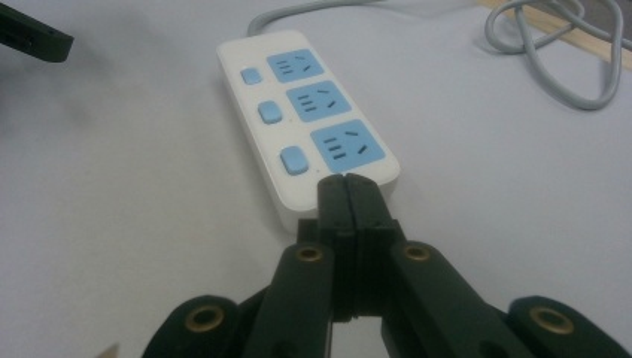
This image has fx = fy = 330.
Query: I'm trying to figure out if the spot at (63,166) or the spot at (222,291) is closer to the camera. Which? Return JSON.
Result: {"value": "spot at (222,291)"}
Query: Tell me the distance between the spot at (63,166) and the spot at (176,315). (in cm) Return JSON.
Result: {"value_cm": 21.1}
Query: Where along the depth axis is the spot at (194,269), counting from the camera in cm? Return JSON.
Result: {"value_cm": 17.3}
